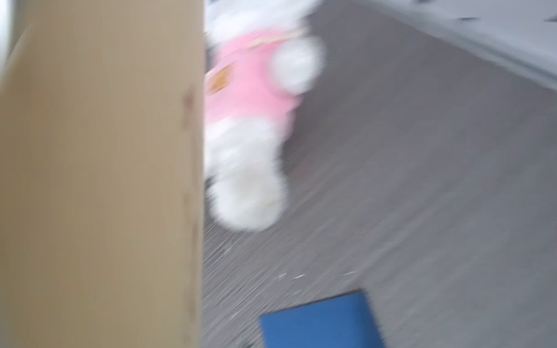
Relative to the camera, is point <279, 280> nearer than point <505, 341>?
No
